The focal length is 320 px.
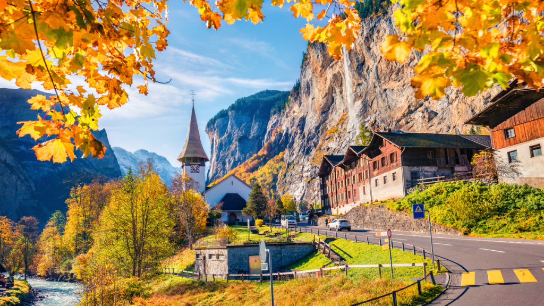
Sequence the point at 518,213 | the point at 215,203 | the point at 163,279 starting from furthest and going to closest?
the point at 215,203 → the point at 163,279 → the point at 518,213

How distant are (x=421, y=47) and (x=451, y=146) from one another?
43.7 m

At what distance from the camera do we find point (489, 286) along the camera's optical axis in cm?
1164

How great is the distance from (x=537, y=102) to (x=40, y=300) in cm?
5176

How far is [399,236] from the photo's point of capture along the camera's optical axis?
1049 inches

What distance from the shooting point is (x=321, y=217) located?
55469mm

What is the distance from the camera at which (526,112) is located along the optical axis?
85.8 ft

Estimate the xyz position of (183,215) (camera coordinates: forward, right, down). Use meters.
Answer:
(44.91, -12.58, 8.90)

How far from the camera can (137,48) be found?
338 cm

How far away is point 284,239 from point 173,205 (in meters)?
20.4

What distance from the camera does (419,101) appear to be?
256 ft

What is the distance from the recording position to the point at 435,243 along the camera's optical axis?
21.2m

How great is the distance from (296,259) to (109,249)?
17.9 m

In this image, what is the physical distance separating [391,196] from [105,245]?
33.8 m

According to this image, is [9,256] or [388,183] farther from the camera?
[9,256]

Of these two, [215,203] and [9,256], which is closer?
[9,256]

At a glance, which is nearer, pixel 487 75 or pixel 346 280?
pixel 487 75

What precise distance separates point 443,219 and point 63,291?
1783 inches

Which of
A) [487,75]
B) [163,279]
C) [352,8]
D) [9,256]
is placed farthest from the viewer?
[9,256]

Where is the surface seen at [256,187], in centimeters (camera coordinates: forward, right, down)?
(6425, -306, 693)

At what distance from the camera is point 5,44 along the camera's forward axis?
2195mm

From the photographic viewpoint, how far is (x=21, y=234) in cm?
5956

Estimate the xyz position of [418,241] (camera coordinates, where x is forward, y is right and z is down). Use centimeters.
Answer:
(2252, 1041, 631)
